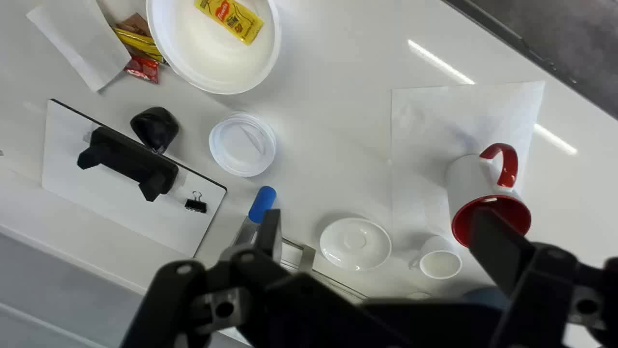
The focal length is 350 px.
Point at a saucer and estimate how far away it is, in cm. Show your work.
Location: (356, 243)
Endpoints: (318, 244), (390, 244)
Size in the image = 390 - 318 = 72 px
True size: about 12.1 cm
Depth = focal length * true size / size in the image = 350 * 12.1 / 72 = 58.8 cm
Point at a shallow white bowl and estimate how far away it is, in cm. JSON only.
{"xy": [212, 58], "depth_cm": 46.4}
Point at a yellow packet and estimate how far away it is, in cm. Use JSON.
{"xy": [231, 20], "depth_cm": 44.0}
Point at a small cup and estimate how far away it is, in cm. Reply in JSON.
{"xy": [440, 260], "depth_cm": 57.9}
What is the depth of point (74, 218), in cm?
67.8
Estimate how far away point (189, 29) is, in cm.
44.8
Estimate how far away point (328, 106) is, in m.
0.488
